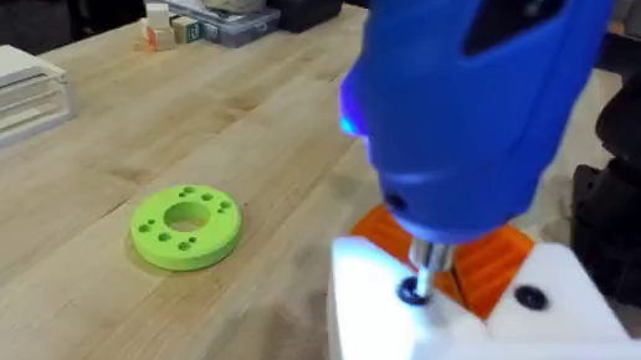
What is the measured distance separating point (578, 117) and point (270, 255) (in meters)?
0.52

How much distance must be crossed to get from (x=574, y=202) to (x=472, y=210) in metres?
0.44

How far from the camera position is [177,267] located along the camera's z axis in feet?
1.14

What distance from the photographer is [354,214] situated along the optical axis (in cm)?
43.0

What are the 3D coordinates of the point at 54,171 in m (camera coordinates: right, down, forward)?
(-0.255, -0.008, 0.429)

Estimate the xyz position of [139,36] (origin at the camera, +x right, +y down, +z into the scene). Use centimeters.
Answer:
(-28.3, -22.4, 70.5)

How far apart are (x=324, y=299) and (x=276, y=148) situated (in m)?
0.21

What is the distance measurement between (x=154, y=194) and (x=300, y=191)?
0.447 feet

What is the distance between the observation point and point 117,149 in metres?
0.47

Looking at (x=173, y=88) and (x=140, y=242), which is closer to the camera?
(x=140, y=242)

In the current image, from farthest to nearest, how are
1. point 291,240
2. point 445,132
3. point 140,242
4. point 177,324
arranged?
point 291,240 → point 140,242 → point 177,324 → point 445,132

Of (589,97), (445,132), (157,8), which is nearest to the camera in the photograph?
(445,132)

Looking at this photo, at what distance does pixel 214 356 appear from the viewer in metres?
0.30

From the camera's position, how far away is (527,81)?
3.43 inches

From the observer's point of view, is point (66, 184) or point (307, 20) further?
point (307, 20)

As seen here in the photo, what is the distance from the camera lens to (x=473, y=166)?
0.10 metres

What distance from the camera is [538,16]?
3.23 inches

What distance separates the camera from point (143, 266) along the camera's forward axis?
0.35 metres

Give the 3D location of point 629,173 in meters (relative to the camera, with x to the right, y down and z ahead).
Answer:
(0.262, -0.006, 0.387)

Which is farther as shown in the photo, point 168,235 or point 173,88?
point 173,88

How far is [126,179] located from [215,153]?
0.10m

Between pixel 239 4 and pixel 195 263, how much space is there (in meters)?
0.50

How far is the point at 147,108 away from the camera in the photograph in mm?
540
